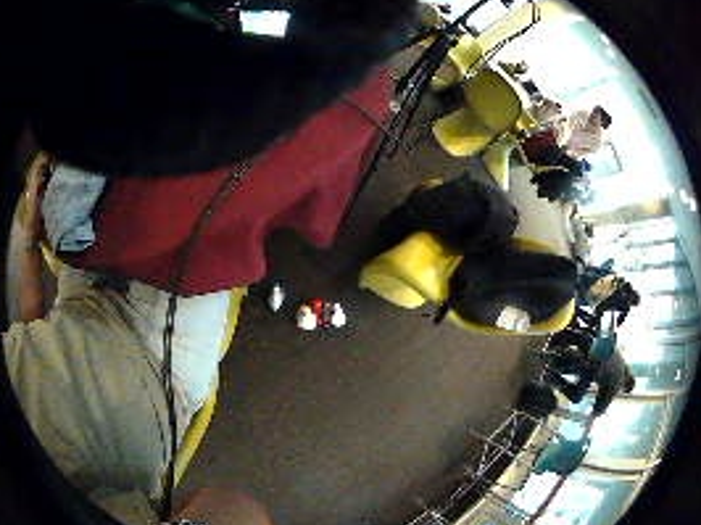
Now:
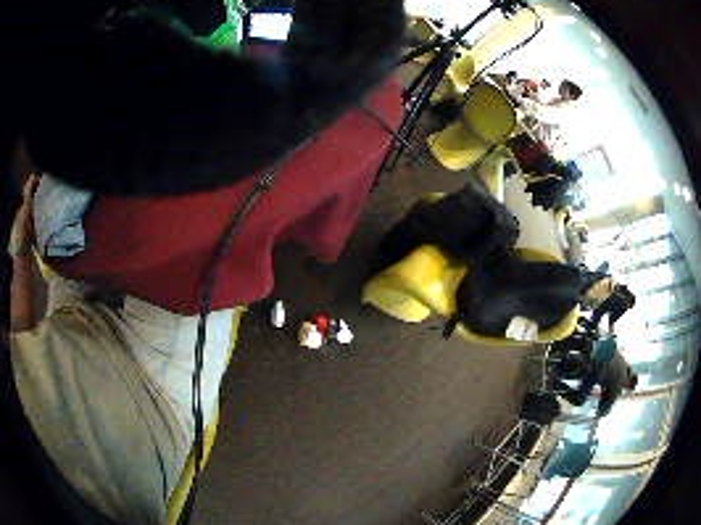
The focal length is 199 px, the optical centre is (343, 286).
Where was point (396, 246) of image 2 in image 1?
[391, 232]
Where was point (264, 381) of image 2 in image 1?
[263, 361]
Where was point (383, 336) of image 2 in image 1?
[378, 321]
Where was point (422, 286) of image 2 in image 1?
[415, 272]
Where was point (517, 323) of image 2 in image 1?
[509, 313]
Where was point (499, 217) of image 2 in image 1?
[495, 206]
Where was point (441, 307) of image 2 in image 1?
[433, 294]
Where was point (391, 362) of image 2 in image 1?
[386, 347]
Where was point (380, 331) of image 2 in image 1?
[376, 315]
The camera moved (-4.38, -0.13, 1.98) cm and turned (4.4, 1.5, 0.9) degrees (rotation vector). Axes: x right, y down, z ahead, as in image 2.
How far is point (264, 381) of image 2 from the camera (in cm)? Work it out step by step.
Match in image 1: (263, 361)
Lens distortion: too large to triangulate
Estimated depth ≈ 94.0 cm
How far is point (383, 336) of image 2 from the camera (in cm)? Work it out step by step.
Match in image 1: (378, 321)
Lens distortion: small
With the camera's turn undone = (378, 321) rotated by (-4.4, -1.5, -0.9) degrees = (374, 336)
Parallax in x = 374 - 383 = -9 px, too small to triangulate
Estimated depth ≈ 111.6 cm
